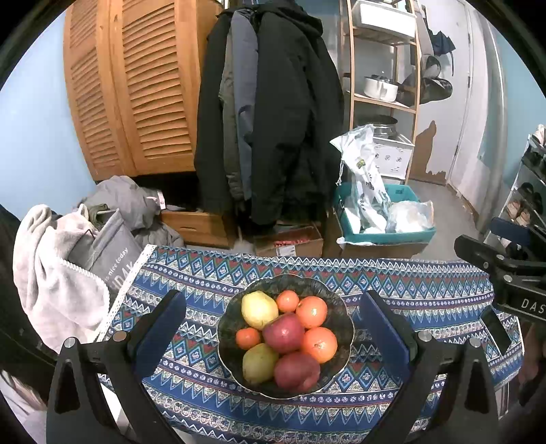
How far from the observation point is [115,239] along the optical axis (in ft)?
1.520

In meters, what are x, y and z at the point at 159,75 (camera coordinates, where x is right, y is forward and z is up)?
(-0.374, 0.480, 0.516)

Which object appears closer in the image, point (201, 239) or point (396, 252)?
point (396, 252)

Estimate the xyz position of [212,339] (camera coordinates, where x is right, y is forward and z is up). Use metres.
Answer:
(-0.119, 0.370, -0.220)

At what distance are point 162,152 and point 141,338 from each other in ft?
2.622

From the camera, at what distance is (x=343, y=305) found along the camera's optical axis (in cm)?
35.0

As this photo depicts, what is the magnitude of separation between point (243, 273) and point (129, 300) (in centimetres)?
29.6

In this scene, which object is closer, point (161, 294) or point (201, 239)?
point (161, 294)

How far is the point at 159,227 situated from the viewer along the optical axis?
0.873 meters

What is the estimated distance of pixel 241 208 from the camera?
736mm

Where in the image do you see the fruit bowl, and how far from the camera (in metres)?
(344, 327), 0.328 metres

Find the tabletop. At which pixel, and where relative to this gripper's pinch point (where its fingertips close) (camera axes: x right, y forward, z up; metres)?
(426,293), offset (0.382, 0.264, -0.120)

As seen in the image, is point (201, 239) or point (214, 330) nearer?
point (214, 330)

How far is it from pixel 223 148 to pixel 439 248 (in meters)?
1.246

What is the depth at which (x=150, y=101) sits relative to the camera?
0.548 metres

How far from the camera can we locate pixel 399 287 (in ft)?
1.348

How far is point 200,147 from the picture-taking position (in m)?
0.596

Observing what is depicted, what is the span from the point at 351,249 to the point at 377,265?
17.0 centimetres

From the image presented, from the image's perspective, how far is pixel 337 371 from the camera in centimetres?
26.4
